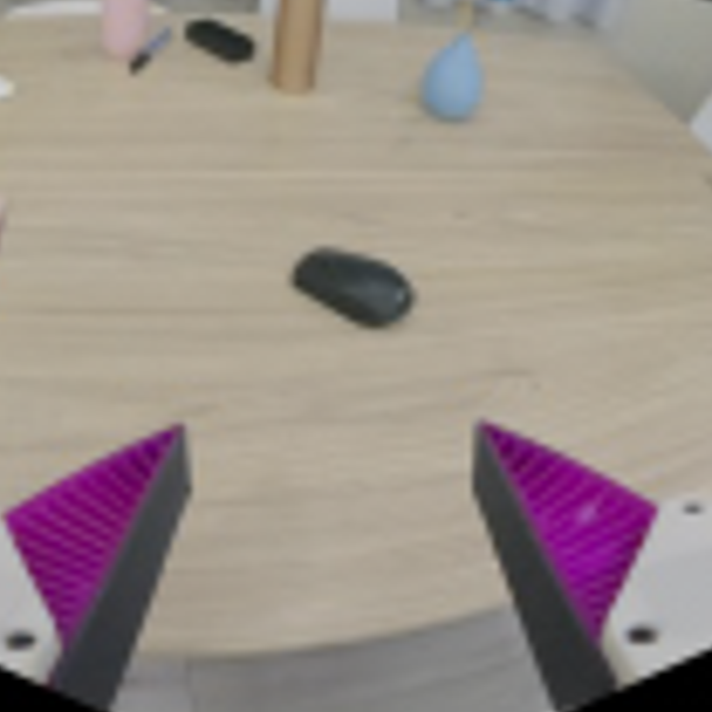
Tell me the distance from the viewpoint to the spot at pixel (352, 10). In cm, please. 129.0 cm
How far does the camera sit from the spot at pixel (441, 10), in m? 1.422 m
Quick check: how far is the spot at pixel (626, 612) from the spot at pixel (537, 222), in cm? 63.8 cm
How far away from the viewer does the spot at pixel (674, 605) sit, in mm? 79 mm
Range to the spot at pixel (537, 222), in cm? 66.5 cm
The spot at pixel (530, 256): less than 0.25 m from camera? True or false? False
